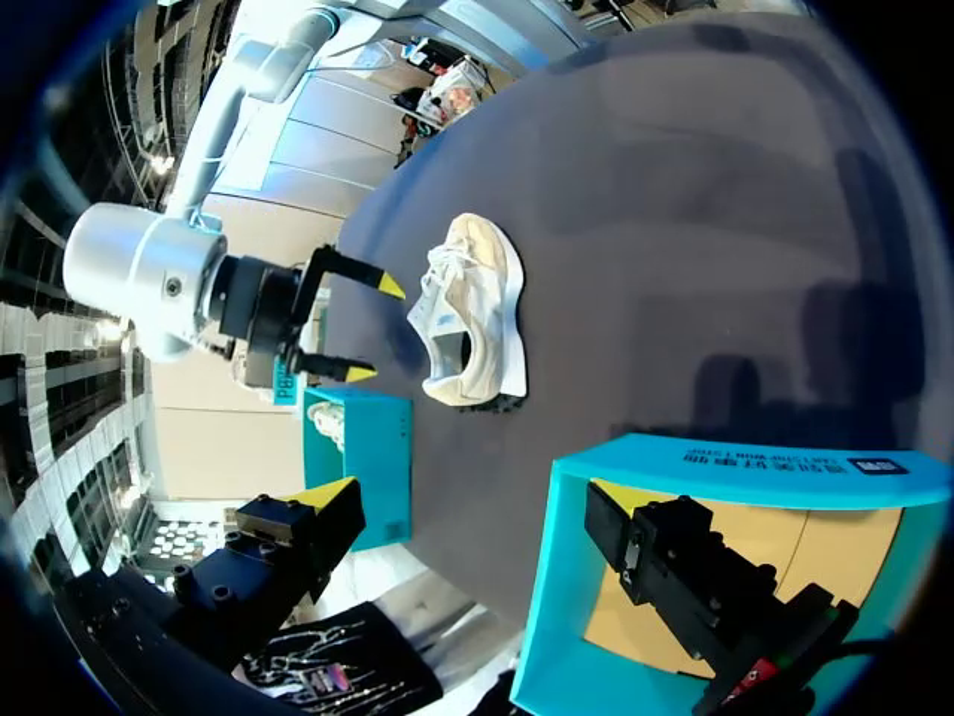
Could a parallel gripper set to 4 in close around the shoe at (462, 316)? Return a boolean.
false
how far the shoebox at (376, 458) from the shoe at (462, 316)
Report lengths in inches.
approx. 13.3 in
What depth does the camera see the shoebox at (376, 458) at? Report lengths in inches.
approx. 21.3 in
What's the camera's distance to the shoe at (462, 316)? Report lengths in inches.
approx. 13.9 in
